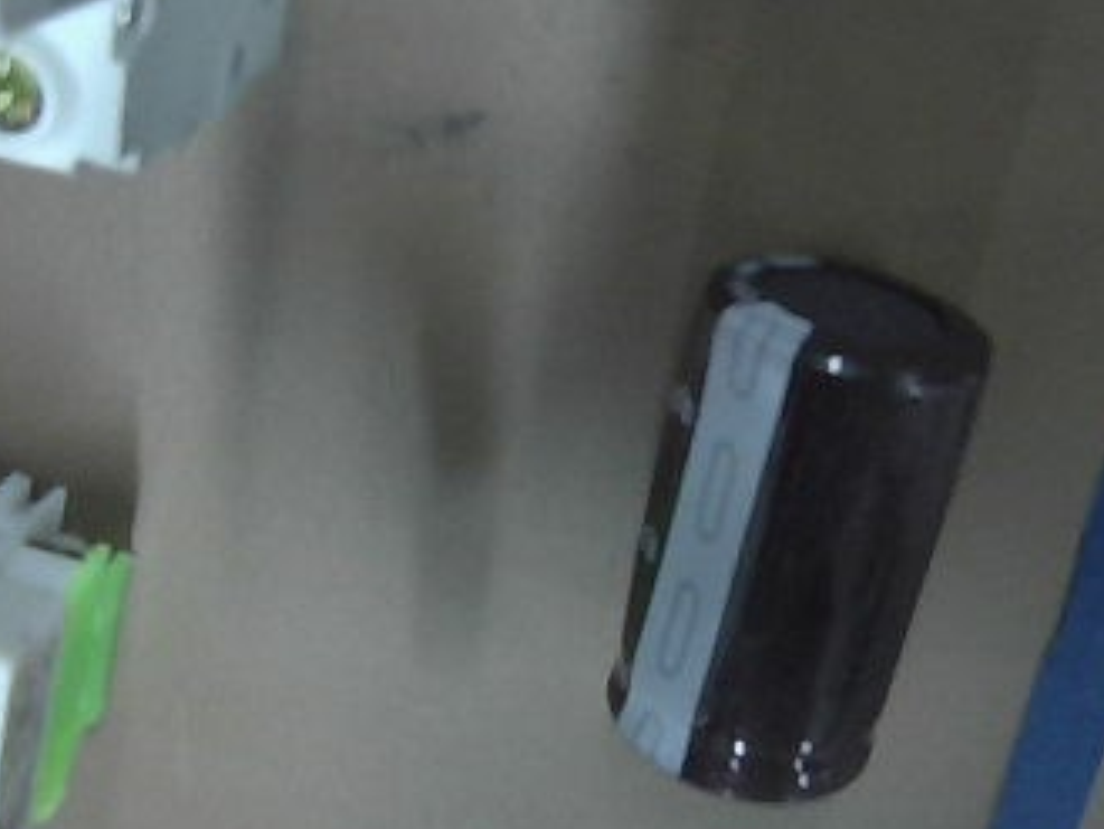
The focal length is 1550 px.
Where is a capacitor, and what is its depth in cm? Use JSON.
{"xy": [823, 404], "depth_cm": 14.9}
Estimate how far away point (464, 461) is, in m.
0.184
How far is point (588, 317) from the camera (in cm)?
17.6
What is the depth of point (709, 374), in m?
0.156
